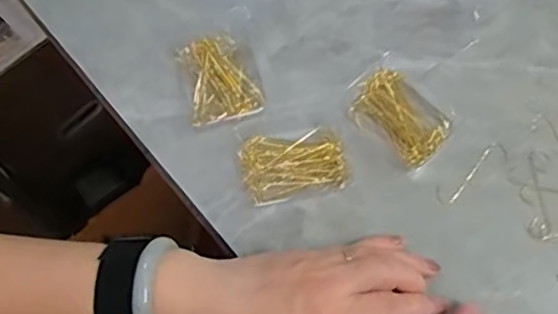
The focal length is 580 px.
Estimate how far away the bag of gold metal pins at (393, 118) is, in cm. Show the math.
Endpoints: (358, 76), (433, 156)
True size ≈ 7.8 cm
Size in pixels = √((433 - 358)² + (156 - 76)²) = 110 px
Depth = focal length · true size / size in pixels = 580 · 7.8 / 110 = 41.1 cm
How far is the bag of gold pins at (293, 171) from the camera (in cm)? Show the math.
Endpoints: (241, 176), (343, 153)
True size ≈ 7.2 cm
Size in pixels = √((343 - 241)² + (176 - 153)²) = 105 px
Depth = focal length · true size / size in pixels = 580 · 7.2 / 105 = 39.8 cm
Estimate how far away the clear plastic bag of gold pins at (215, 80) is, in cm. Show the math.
Endpoints: (207, 35), (229, 120)
True size ≈ 6.3 cm
Size in pixels = √((229 - 207)² + (120 - 35)²) = 88 px
Depth = focal length · true size / size in pixels = 580 · 6.3 / 88 = 41.5 cm
